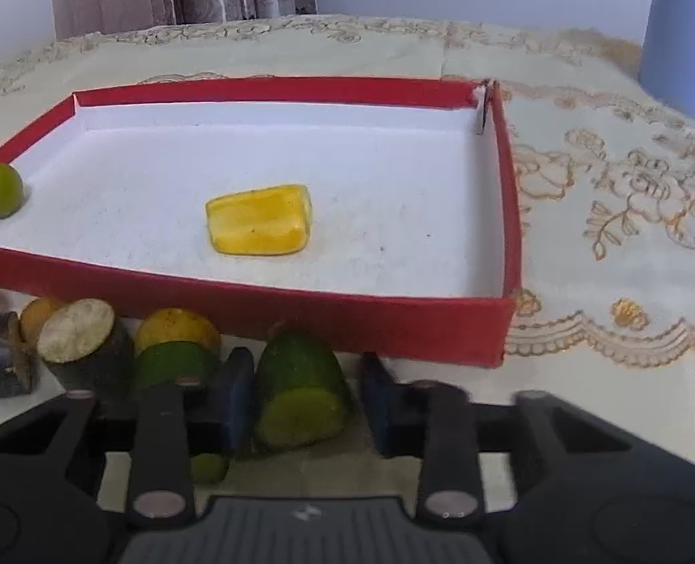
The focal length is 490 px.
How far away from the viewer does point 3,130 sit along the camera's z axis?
382 millimetres

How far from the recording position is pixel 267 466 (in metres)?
0.15

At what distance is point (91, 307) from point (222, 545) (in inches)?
5.57

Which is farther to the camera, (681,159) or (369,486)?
(681,159)

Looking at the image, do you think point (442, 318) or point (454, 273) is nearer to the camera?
point (442, 318)

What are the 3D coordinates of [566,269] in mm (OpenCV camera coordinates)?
(102, -4, 217)

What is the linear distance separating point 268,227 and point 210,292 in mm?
57

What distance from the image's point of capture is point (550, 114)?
13.40 inches

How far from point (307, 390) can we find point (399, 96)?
23.2 centimetres

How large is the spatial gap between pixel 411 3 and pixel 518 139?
984mm

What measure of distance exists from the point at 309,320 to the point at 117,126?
0.27m

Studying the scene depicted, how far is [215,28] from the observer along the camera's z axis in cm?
57.5

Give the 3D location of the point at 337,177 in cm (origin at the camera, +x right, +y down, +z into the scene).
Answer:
(-0.5, -5.8, 27.3)

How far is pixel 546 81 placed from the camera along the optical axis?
1.294ft

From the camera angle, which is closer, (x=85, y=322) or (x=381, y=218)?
(x=85, y=322)

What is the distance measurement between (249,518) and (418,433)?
0.151ft

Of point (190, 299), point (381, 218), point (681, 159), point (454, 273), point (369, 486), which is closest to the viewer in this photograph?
point (369, 486)

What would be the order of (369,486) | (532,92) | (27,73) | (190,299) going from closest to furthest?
(369,486)
(190,299)
(532,92)
(27,73)

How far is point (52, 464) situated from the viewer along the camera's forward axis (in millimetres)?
60

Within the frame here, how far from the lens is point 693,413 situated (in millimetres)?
153

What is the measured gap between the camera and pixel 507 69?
0.41 m

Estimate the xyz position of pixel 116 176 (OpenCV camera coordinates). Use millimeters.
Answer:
(-146, -66, 288)

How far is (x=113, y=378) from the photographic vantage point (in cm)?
15.5
